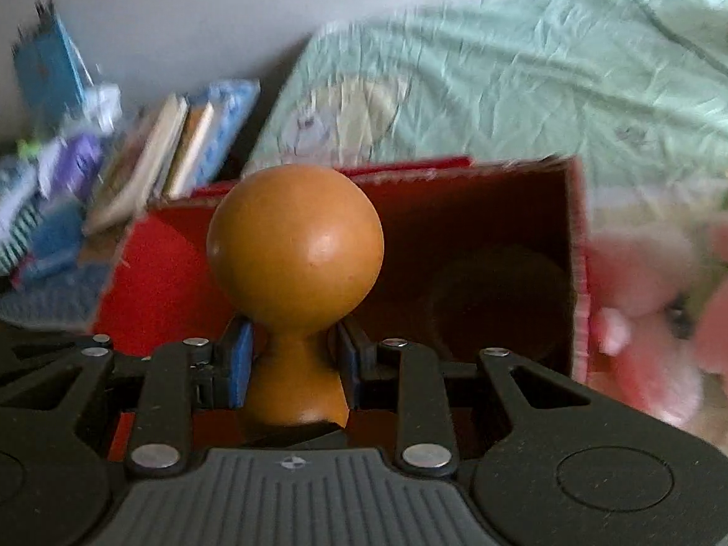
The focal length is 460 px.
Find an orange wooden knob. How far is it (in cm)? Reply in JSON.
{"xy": [295, 238], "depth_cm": 11.2}
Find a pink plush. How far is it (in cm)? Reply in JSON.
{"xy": [637, 269], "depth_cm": 18.1}
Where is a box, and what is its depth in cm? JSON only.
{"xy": [481, 246], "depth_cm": 24.5}
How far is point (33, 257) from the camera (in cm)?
68.9
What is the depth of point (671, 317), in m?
0.167
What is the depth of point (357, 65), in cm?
52.7
